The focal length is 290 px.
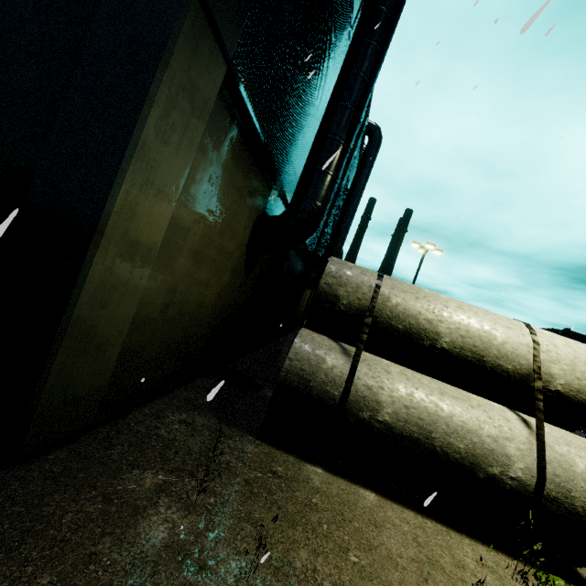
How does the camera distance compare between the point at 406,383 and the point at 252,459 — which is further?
the point at 406,383

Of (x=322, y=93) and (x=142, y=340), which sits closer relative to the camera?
(x=142, y=340)

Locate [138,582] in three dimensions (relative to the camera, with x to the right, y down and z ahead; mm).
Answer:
(-1209, 2272, 2297)

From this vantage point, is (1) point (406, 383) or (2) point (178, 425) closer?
(2) point (178, 425)

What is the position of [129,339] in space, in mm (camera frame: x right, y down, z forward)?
(-2379, 673, 4266)

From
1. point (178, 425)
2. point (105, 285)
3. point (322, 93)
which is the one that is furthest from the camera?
point (322, 93)

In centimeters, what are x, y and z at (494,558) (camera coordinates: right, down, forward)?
(292, 384, 423)

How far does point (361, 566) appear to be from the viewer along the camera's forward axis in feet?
10.6

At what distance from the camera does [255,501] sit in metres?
3.61

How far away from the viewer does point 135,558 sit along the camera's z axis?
246 cm

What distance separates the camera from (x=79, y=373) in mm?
3287

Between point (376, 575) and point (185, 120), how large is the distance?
557 cm

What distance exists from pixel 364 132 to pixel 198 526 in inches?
910

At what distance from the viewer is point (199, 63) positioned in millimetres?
3342

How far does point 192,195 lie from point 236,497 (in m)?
4.16

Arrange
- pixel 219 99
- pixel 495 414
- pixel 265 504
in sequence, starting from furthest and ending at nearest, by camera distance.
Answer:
pixel 495 414 → pixel 219 99 → pixel 265 504

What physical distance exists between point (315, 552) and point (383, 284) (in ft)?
15.0

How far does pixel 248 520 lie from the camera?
3279 mm

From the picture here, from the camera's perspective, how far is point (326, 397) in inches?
195

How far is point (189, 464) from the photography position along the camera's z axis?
3812 millimetres

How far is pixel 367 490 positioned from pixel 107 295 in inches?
189

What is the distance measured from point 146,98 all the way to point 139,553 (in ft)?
13.7

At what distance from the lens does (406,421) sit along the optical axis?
4773 millimetres
